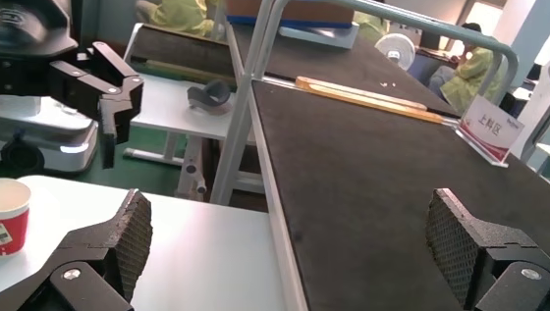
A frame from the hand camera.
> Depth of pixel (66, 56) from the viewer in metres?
approx. 0.270 m
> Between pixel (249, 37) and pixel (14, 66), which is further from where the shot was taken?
pixel (249, 37)
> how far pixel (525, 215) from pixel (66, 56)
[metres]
approx. 0.792 m
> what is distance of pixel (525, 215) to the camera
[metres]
approx. 0.778 m
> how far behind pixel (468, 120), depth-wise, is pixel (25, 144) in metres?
approx. 0.941 m
